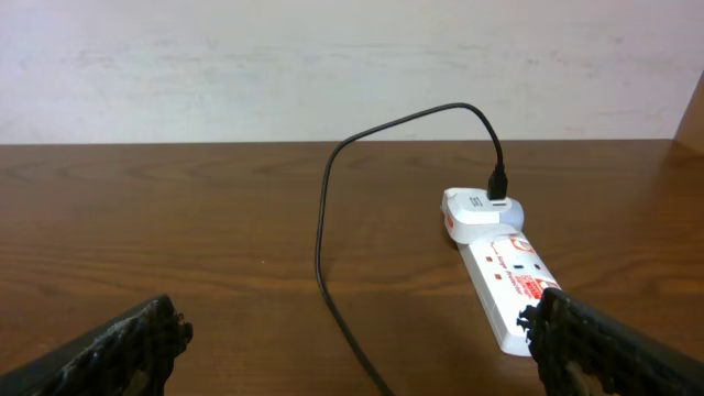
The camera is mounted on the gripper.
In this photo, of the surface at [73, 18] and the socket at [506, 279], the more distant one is the surface at [73, 18].
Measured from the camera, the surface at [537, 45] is 21.2 in away.
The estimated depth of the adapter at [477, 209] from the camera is 13.2 in.
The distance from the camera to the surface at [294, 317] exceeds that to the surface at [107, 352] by 9.0 in.
